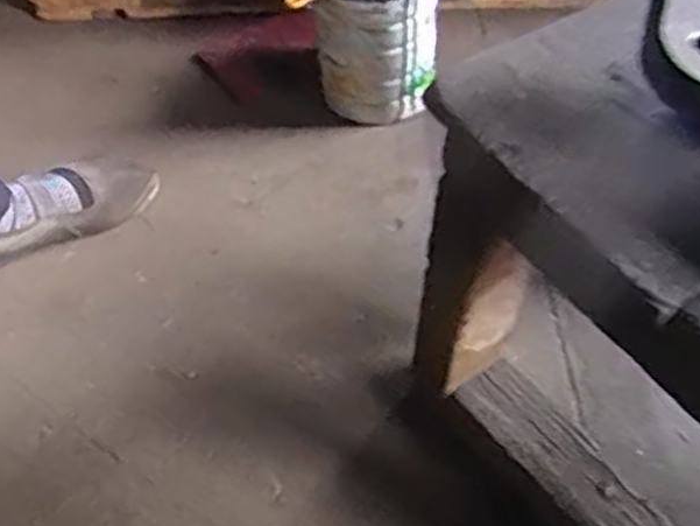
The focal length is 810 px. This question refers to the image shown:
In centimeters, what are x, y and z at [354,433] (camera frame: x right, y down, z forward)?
(0.4, 13.9, 65.5)

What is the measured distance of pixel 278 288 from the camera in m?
0.770

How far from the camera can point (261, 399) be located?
2.247ft

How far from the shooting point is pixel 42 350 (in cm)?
72.1

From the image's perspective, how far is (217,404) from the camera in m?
0.684

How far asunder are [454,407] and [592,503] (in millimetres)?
140

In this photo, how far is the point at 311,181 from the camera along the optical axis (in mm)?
865

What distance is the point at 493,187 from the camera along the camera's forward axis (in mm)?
417

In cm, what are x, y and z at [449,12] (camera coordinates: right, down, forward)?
(12.0, -29.8, 97.9)

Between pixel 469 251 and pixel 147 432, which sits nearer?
pixel 469 251

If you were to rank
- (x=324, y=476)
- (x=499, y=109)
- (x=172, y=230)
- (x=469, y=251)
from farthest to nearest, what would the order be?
(x=172, y=230) → (x=324, y=476) → (x=469, y=251) → (x=499, y=109)

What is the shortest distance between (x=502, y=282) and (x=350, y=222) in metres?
0.314

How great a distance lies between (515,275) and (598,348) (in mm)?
176

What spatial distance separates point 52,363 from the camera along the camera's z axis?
2.341ft

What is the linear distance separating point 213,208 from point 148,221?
0.219ft

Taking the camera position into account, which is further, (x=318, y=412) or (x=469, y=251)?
(x=318, y=412)

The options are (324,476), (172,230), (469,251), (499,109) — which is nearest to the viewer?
(499,109)

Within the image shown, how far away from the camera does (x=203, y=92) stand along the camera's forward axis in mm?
970

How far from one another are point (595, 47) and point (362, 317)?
345 mm

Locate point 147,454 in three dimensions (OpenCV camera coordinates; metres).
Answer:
(-0.163, 0.155, 0.657)

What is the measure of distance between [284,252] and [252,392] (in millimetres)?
172

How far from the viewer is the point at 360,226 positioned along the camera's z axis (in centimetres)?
81.6

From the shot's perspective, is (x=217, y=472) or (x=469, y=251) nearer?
(x=469, y=251)
